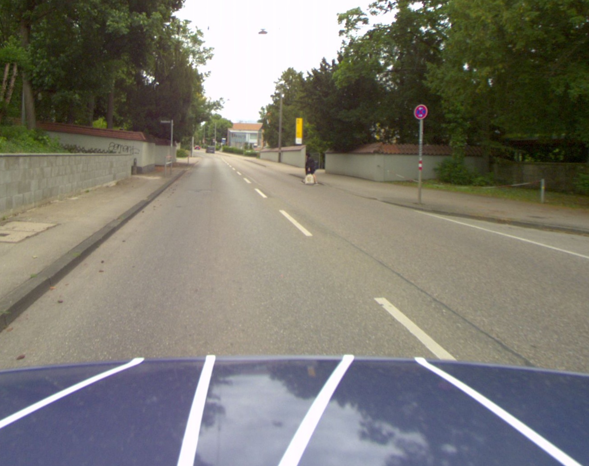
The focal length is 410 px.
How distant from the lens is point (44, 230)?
684 cm

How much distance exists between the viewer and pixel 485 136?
22473 mm

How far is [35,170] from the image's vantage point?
313 inches

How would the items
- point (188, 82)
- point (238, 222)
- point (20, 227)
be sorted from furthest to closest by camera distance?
point (188, 82) > point (238, 222) > point (20, 227)

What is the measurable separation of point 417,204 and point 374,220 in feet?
12.7

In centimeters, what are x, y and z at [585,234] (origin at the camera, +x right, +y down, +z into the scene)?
(576, -12, 996)

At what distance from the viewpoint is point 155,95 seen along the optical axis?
21.5 metres

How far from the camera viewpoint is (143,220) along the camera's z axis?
917 centimetres

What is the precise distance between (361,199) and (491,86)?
5.31 m

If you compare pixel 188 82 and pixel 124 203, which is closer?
pixel 124 203

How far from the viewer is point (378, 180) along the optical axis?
22.3 meters

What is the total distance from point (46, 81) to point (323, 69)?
56.0 feet

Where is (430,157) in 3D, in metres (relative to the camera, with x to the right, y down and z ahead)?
(6.81, -4.04, 22.80)

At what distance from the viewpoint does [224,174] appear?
24.1 metres

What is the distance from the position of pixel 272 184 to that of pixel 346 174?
9.05 metres

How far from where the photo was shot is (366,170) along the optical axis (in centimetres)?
2346

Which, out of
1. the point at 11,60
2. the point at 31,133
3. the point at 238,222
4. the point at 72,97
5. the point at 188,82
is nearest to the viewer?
the point at 238,222

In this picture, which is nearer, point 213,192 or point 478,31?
point 478,31

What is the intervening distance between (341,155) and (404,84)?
19.3 ft

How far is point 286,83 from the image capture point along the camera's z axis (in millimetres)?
58274

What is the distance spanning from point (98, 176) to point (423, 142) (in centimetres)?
1812

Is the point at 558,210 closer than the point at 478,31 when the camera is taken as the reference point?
No

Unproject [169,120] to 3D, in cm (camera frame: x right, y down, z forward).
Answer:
(-713, -623, 2159)
